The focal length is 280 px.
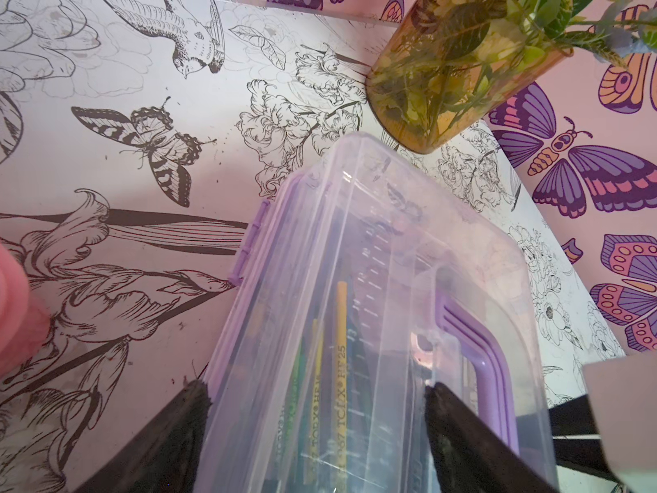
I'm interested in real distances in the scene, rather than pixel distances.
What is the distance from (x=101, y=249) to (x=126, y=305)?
0.122 feet

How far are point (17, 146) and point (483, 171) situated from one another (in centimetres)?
55.8

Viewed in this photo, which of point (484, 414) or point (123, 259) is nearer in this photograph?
point (484, 414)

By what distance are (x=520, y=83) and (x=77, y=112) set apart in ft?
1.313

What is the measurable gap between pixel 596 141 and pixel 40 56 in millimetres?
716

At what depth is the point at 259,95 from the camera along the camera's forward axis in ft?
0.904

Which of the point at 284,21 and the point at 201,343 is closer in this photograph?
the point at 201,343

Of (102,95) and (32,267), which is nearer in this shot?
(32,267)

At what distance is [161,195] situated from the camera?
0.644 feet

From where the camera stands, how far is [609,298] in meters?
0.533

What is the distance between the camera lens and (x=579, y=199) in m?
0.516

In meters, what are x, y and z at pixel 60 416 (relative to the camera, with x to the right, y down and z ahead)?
(-0.137, 0.082, 0.137)

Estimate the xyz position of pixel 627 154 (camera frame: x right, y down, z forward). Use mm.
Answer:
(477, -138, 458)

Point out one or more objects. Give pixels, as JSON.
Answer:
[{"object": "lid", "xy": [384, 264]}]

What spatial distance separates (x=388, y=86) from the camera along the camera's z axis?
1.173ft

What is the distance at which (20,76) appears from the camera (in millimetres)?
173

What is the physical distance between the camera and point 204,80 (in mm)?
247

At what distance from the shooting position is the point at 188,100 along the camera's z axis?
23.3 cm
